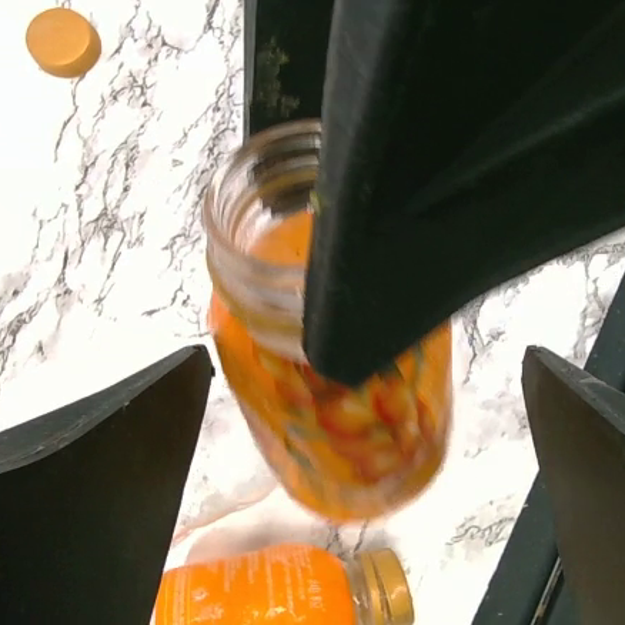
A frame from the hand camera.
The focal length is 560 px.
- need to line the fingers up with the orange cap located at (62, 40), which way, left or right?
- left
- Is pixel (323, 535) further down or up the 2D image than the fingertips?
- down
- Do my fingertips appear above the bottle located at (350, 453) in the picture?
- yes
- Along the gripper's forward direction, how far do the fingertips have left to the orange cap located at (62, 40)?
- 24.5cm
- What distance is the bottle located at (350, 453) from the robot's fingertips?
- 3.0cm
